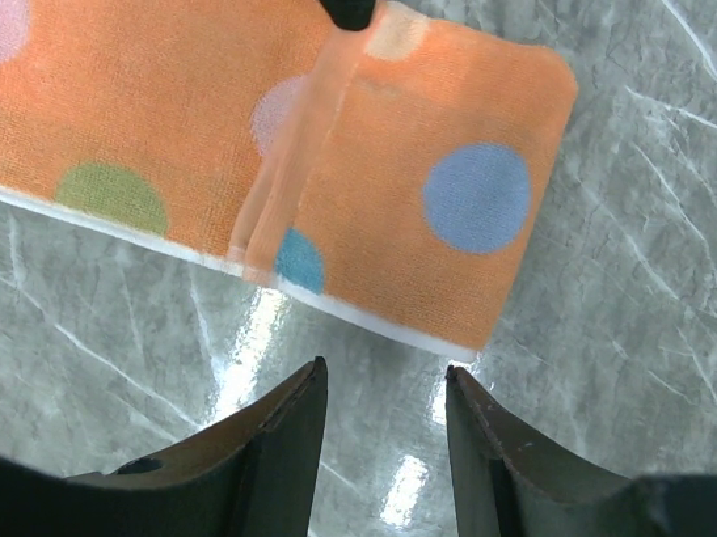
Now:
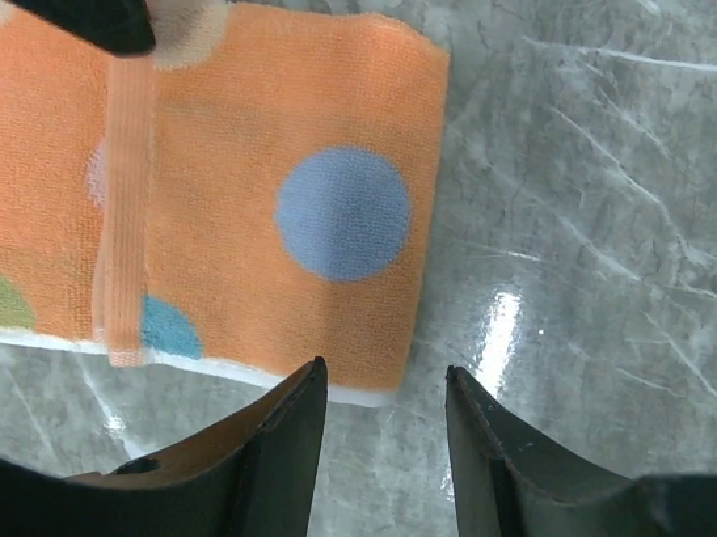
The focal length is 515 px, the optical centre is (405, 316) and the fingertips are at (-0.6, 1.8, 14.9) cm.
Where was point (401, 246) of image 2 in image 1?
[518, 233]
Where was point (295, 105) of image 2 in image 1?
[465, 104]
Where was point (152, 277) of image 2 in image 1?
[302, 213]
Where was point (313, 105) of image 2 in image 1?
[481, 107]
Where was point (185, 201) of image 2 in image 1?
[351, 158]
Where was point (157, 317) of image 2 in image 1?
[295, 249]
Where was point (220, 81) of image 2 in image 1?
[409, 74]
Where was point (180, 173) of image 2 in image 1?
[354, 136]
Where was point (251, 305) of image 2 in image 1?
[378, 258]
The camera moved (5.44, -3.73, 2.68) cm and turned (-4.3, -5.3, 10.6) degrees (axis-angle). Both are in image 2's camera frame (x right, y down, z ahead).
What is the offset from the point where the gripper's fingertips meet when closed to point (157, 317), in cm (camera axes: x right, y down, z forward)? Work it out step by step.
Match in image 1: (295, 249)
Lens distortion: small
Without the rotation = (295, 249) rotated by (4.3, 5.3, -10.6) degrees = (329, 228)
Parallax in x = 329 - 157 = 172 px
Pixels from centre = 329 - 405 = -76 px
Depth = (focal length · move right - pixels from centre · move ahead) / parallax = (515 · 5.44 - (-76) · 2.68) / 172 = (2801.6 - (-203.68)) / 172 = 3005.28 / 172 = 17.5 cm
Right of the camera = (x - centre x) · depth / focal length = (157 - 405) · 17.5 / 515 = -8.4 cm
Down from the camera = (y - centre y) · depth / focal length = (317 - 316) · 17.5 / 515 = 0.0 cm
From the fingertips = (right, down, depth) - fingertips = (-8.4, 0.0, 17.5) - (-0.6, 1.8, 14.9) = (-7.8, -1.8, 2.6) cm
Would the fingertips close on that exact spot? no
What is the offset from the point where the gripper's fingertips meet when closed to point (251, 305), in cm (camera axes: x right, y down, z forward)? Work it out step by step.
Match in image 1: (378, 258)
Lens distortion: small
Without the rotation = (378, 258) rotated by (4.3, 5.3, -10.6) degrees = (411, 220)
Parallax in x = 411 - 251 = 160 px
Pixels from centre = 411 - 405 = 6 px
Depth = (focal length · move right - pixels from centre · move ahead) / parallax = (515 · 5.44 - 6 · 2.68) / 160 = (2801.6 - 16.08) / 160 = 2785.52 / 160 = 17.4 cm
Right of the camera = (x - centre x) · depth / focal length = (251 - 405) · 17.4 / 515 = -5.2 cm
Down from the camera = (y - centre y) · depth / focal length = (305 - 316) · 17.4 / 515 = -0.4 cm
From the fingertips = (right, down, depth) - fingertips = (-5.2, -0.4, 17.4) - (-0.6, 1.8, 14.9) = (-4.6, -2.2, 2.5) cm
Would the fingertips close on that exact spot? no
